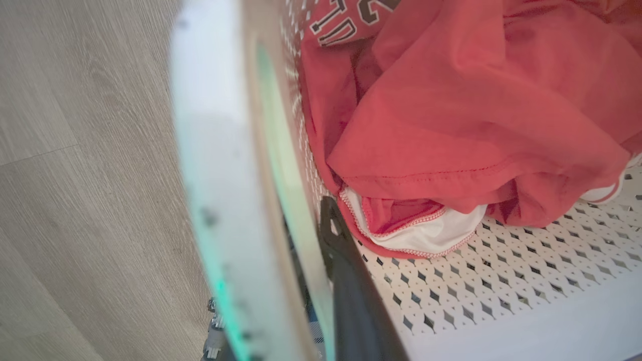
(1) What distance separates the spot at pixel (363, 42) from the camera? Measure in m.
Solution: 0.144 m
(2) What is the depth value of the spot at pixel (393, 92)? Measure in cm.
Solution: 11.8 cm
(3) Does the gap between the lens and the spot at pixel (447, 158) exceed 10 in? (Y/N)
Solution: N
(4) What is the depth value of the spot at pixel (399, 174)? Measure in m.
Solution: 0.147 m
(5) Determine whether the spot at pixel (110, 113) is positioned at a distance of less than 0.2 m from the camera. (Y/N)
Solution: N
